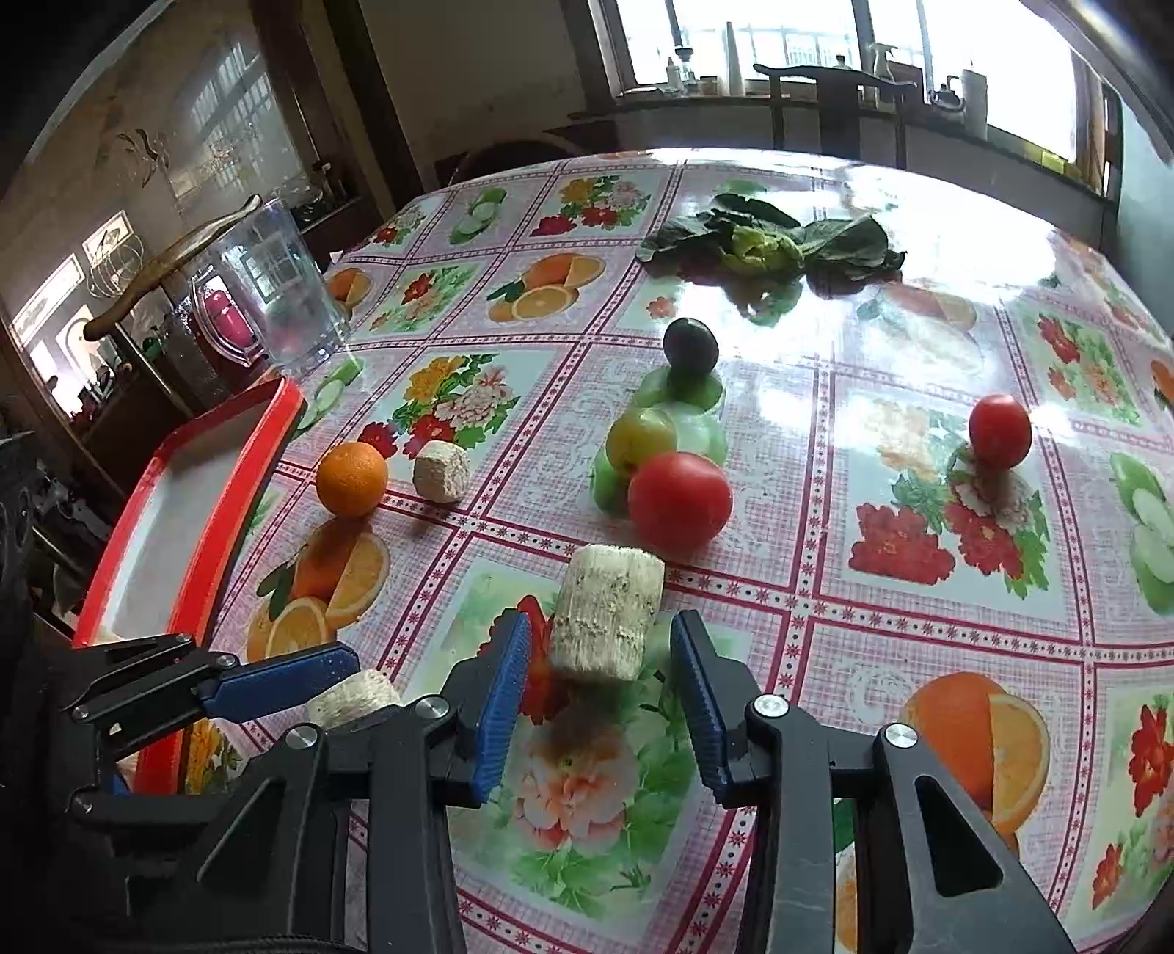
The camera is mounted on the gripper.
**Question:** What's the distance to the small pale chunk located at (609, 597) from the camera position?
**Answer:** 11.5 cm

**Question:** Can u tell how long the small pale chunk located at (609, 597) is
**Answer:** 3.7 cm

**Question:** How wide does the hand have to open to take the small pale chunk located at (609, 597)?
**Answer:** 2.6 cm

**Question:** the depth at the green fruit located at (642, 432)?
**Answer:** 15.5 cm

